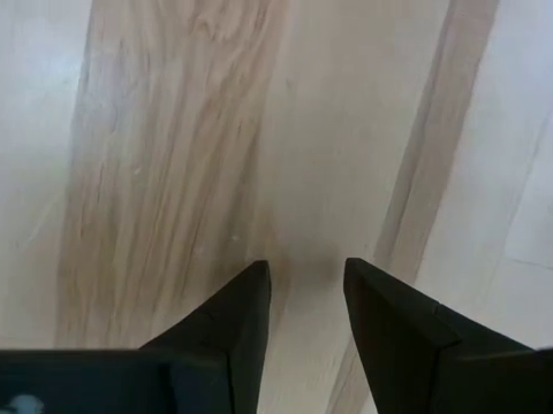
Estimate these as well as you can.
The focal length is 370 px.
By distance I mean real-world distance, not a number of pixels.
Question: Any idea how far pixel (551, 122) is from pixel (513, 223)?
Answer: It comes to 0.033 m.

Question: Not the pixel distance, the real one: how far is pixel (356, 173) from pixel (417, 289)?
Answer: Around 0.043 m.

Question: What's the camera's distance to pixel (292, 115)?
Answer: 0.100 m from the camera.

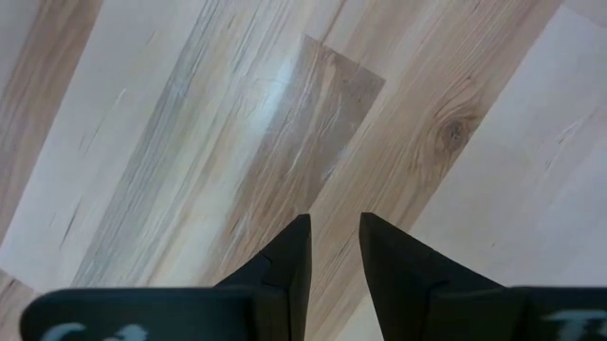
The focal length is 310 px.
Question: Any idea how far pixel (504, 282) is from pixel (92, 170)?
Answer: It comes to 0.202 m.

Question: Not the pixel distance, the real one: how far is pixel (354, 218) from pixel (228, 194)?
Answer: Around 0.060 m.

Question: What's the camera's distance to pixel (354, 218)?
Answer: 0.140 m from the camera.

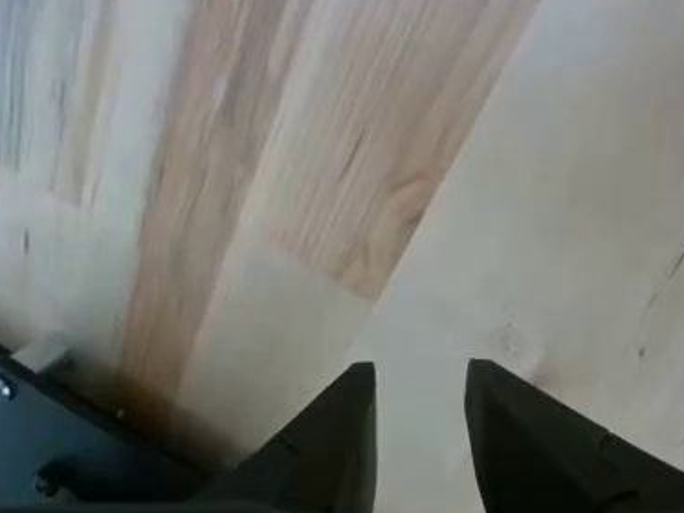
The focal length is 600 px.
Question: Any idea how far pixel (241, 266) is from pixel (81, 141)?
Answer: It comes to 0.057 m.

Question: Not the pixel distance, the real one: how far is pixel (83, 414) from pixel (48, 444)?
Answer: Around 0.018 m.

Question: What's the camera's distance to pixel (48, 444)?
Answer: 0.192 m from the camera.

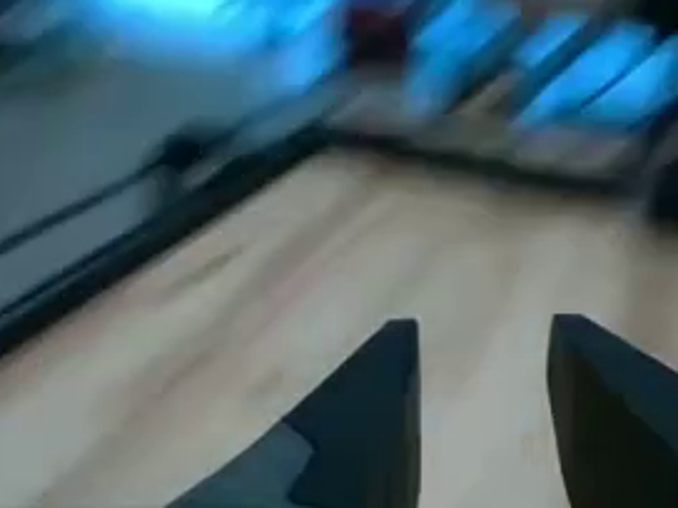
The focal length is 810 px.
Question: Any idea how far pixel (125, 439) is from pixel (223, 210)?
Answer: It comes to 0.224 m.

Question: Not the pixel distance, the real one: how far is pixel (415, 220) from pixel (442, 290)?
Answer: Around 0.089 m.

Question: What's the camera's distance to pixel (415, 220)?
Answer: 0.579 m from the camera.

